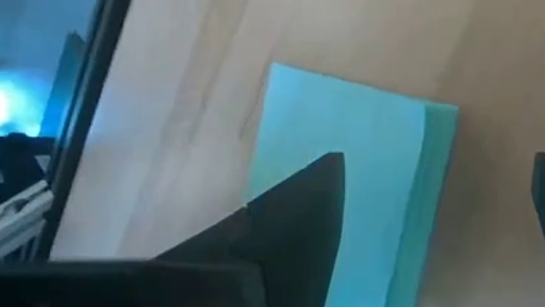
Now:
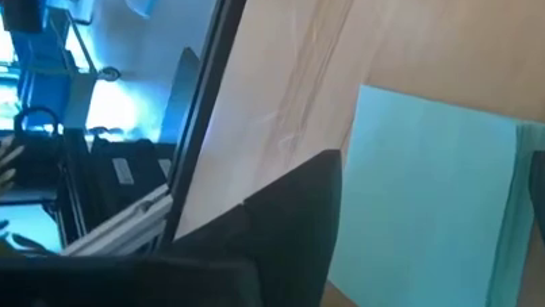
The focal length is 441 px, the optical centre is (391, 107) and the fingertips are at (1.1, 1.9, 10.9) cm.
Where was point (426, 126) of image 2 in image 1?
[339, 107]
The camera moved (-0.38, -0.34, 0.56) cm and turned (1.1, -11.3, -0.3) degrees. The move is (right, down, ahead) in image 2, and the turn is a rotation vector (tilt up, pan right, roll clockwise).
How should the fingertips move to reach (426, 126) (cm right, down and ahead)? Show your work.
Match in image 1: (339, 107)
Lens distortion: small
With the camera's turn undone = (339, 107) rotated by (-1.1, 11.3, 0.3) degrees = (426, 115)
Shift in y = 115 − 126 = -11 px
Pixels from centre = 115 − 107 = 8 px
Depth = (focal length × move down − pixels from centre × move ahead) ÷ shift = (441 × (-0.34) − 8 × 0.56) ÷ (-11) = (-149.94 − 4.48) ÷ (-11) = -154.42 ÷ (-11) = 14.0 cm
Right of the camera = (x − centre x) × depth ÷ focal length = (426 − 391) × 14.0 ÷ 441 = 1.1 cm
Down from the camera = (y − centre y) × depth ÷ focal length = (126 − 107) × 14.0 ÷ 441 = 0.6 cm
Offset = (right, down, depth) − fingertips = (1.1, 0.6, 14.0) − (1.1, 1.9, 10.9) = (0.0, -1.3, 3.1) cm
Between the fingers? no
